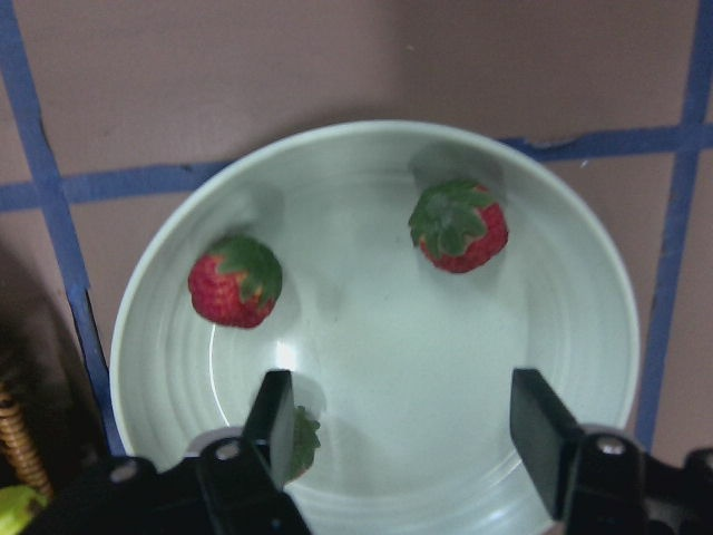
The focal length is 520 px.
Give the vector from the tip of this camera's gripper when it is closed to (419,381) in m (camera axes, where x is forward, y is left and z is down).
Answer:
(0.058, -0.011, 0.010)

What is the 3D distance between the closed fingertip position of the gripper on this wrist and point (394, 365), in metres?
0.055

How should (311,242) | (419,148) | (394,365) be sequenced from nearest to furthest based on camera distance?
(419,148) → (311,242) → (394,365)

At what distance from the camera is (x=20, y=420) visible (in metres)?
0.178

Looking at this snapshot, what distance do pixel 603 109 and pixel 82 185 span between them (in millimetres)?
190

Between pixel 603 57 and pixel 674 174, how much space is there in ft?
0.178

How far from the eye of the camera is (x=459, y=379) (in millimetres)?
218

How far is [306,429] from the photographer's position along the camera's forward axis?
0.677 feet

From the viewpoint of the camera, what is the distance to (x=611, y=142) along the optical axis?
0.633 feet

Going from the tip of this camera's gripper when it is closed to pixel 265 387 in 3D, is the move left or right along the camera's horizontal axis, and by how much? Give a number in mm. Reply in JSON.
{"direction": "left", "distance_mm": 38}

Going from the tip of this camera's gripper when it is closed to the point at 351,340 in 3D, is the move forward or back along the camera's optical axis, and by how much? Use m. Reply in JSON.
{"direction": "forward", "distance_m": 0.050}

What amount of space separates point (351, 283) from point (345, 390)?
48 millimetres

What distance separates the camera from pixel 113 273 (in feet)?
0.652

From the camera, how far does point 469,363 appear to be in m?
0.216

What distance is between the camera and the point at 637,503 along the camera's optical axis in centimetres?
8.1

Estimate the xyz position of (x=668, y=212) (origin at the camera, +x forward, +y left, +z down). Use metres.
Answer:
(0.204, -0.119, -0.021)

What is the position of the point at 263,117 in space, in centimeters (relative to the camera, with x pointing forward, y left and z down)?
(18.3, 3.6, -5.2)

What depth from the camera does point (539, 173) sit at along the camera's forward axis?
169 millimetres

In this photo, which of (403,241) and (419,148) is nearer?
(419,148)

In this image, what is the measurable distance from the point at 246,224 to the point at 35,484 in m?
0.117

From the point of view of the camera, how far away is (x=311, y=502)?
23.3 centimetres

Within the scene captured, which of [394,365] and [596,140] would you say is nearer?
[596,140]

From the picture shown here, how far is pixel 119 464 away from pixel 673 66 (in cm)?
20.9

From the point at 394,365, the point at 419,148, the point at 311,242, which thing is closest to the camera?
the point at 419,148

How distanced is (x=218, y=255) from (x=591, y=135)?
0.140m

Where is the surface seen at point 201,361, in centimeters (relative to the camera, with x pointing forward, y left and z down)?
(20.4, 6.4, 3.8)

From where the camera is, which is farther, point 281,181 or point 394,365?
point 394,365
